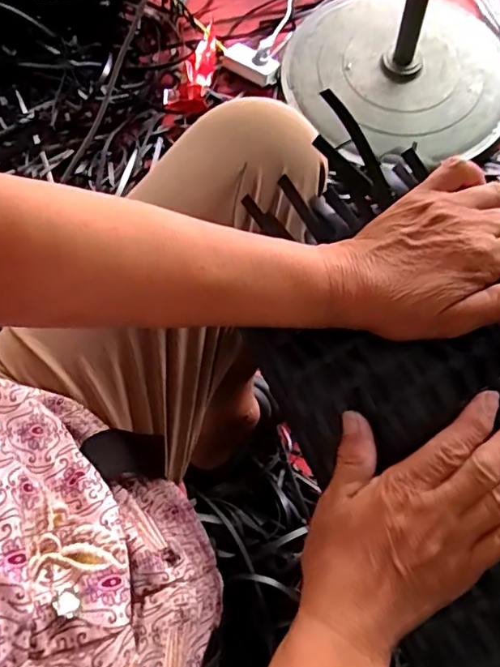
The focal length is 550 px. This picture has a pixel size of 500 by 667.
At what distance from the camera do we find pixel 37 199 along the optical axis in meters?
0.29

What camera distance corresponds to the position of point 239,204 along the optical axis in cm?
42.4

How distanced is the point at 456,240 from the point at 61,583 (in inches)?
10.70

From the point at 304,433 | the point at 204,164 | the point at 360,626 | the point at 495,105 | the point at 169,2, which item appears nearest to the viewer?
the point at 360,626

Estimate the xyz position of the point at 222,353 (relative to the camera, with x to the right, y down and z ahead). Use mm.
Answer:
(-24, 18, 483)

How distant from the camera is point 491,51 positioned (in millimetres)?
1057

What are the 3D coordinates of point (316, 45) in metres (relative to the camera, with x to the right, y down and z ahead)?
(0.128, -0.556, 1.044)

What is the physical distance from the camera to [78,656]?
21.9 centimetres

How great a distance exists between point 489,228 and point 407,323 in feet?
0.25

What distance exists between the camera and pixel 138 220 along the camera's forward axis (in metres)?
0.31

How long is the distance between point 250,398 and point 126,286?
0.41 m

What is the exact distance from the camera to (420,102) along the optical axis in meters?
1.00

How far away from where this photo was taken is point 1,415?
231 millimetres

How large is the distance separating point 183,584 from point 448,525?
0.15m

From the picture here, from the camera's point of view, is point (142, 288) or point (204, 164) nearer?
point (142, 288)

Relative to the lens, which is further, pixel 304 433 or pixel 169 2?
pixel 169 2

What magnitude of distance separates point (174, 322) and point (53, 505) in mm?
123

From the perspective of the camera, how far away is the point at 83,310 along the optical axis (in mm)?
308

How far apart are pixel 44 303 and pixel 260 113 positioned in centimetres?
22.6

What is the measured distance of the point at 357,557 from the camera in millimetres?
313

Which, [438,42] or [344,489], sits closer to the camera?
[344,489]

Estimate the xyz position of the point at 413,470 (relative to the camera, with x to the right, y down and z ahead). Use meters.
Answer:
(0.095, 0.079, 0.318)

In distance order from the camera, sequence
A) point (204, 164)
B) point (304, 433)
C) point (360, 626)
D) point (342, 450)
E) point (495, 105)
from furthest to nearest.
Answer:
point (495, 105) > point (204, 164) > point (304, 433) > point (342, 450) > point (360, 626)
